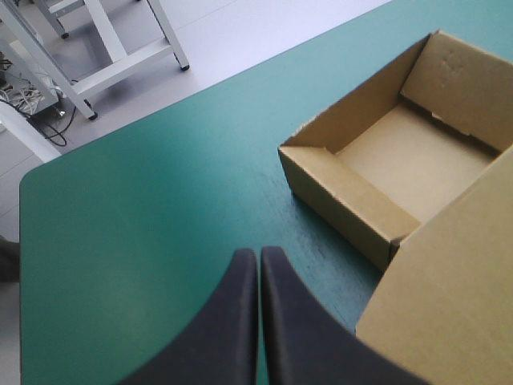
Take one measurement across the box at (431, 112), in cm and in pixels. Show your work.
True span ≈ 27.5 cm
Endpoints: (323, 217), (492, 54)
Span in the image = √((492 − 323)² + (217 − 54)²) = 235 px
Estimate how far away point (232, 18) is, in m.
2.233
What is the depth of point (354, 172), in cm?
55.2
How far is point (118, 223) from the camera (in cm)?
62.3
